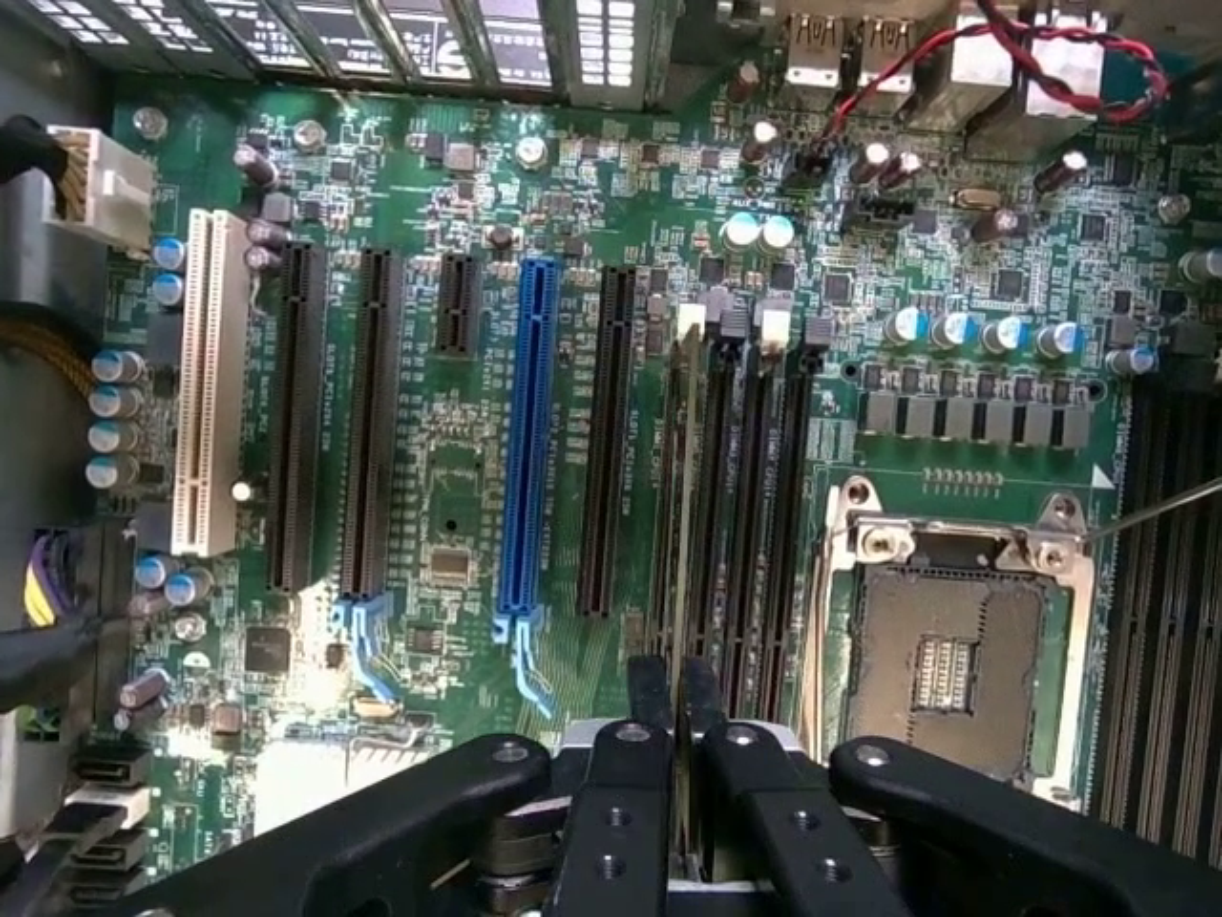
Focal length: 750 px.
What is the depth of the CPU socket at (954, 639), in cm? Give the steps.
True size ≈ 7.6 cm
Opposite edges: (810, 629), (1086, 650)
Size in pixels = √((1086 − 810)² + (650 − 629)²) = 277 px
Distance = focal length × true size ÷ size in pixels = 750 × 7.6 ÷ 277 = 20.6 cm
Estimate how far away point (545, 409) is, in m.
0.19
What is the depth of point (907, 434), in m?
0.20
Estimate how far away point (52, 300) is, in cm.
18.7
